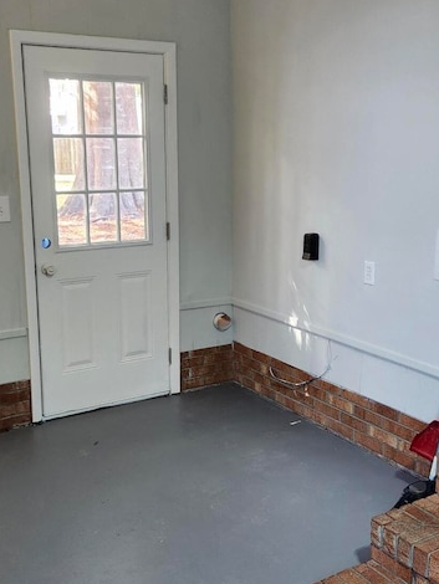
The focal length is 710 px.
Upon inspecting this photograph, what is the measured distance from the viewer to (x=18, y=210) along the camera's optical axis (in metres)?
3.84

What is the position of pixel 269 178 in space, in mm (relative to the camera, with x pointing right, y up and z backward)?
(296, 675, -4224)

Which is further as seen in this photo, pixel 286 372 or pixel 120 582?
pixel 286 372

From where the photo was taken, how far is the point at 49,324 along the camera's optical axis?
13.1ft

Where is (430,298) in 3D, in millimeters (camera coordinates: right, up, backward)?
(964, -31, -3241)

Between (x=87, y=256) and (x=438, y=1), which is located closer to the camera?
(x=438, y=1)

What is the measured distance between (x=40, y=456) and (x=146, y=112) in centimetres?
201

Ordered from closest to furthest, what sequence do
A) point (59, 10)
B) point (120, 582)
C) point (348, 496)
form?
1. point (120, 582)
2. point (348, 496)
3. point (59, 10)

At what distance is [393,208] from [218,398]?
1.74 meters

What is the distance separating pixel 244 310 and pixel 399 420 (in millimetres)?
1407

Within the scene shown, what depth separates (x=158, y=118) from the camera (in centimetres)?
418

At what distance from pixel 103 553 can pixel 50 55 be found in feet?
8.32

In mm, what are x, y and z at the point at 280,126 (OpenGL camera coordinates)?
(350, 951, -4080)

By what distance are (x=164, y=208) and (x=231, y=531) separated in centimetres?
205

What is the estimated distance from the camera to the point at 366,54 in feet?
11.3

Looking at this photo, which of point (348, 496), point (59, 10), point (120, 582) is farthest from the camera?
point (59, 10)

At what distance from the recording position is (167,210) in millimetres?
4299

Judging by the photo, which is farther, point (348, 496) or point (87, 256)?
point (87, 256)

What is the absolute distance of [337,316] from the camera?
3814mm

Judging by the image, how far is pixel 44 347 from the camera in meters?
4.01

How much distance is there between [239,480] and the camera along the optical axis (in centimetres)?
339

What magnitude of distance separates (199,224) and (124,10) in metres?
1.31

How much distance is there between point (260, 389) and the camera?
178 inches
